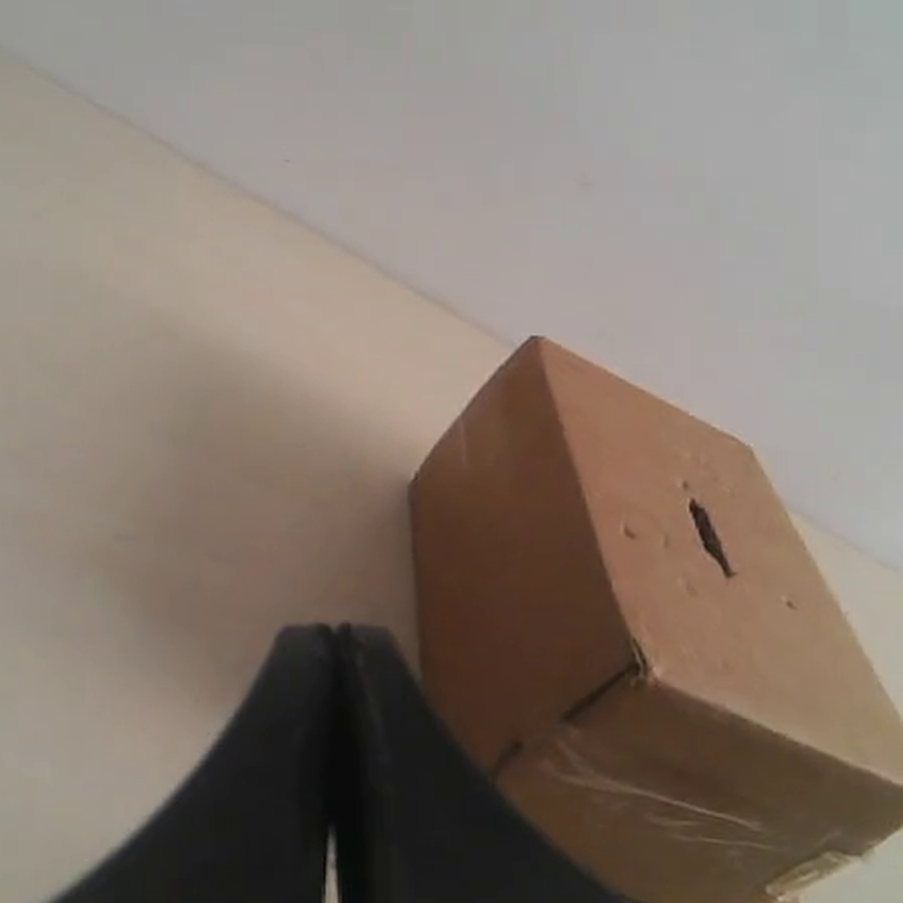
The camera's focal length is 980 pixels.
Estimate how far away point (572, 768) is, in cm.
31.4
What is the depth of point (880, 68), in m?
0.57
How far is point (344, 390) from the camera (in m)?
0.53
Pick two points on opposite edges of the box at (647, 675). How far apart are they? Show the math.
Actual span ≈ 23.0 cm
Opposite edges: (488, 386), (773, 902)
Span in the image = √((773 − 488)² + (902 − 386)²) = 589 px
